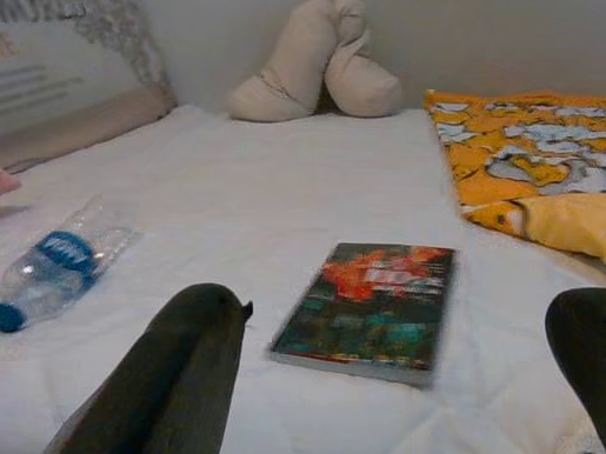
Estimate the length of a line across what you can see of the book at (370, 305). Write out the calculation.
Real span ≈ 13.9 cm
Opposite edges: (305, 293), (443, 320)
Span in the image = √((443 - 305)² + (320 - 293)²) = 141 px
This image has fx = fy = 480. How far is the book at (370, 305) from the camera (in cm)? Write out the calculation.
Distance = focal length · real span / span in the image = 480 · 13.9 / 141 = 47.3 cm
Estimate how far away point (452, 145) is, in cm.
93.2
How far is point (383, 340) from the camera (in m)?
0.406
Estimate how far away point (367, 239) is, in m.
0.601
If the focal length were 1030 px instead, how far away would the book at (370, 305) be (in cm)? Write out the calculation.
Distance = focal length · real span / span in the image = 1030 · 13.9 / 141 = 101.5 cm
